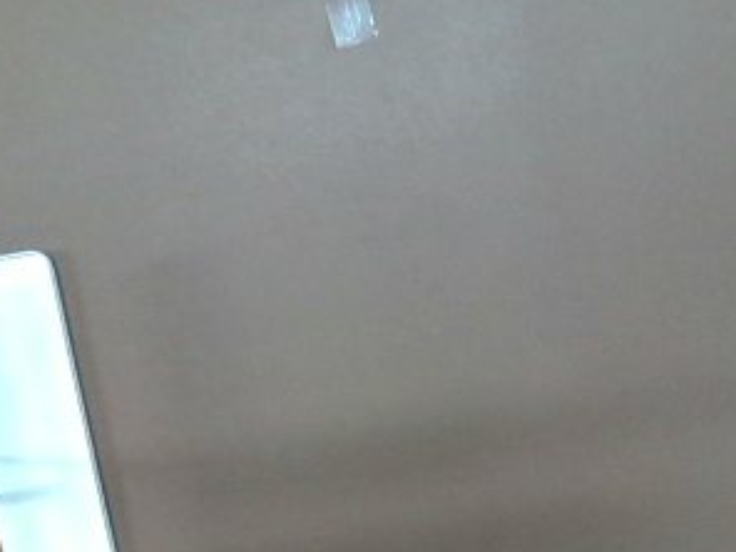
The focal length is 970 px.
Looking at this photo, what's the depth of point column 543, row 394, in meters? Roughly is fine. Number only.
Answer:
0.57
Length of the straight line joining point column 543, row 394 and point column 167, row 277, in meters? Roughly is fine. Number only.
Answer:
0.23
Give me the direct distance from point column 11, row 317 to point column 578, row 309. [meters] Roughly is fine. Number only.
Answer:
0.34
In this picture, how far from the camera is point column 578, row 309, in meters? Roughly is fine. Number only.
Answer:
0.56
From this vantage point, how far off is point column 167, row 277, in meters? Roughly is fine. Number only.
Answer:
0.57
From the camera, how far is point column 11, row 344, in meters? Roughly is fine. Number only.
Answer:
0.58
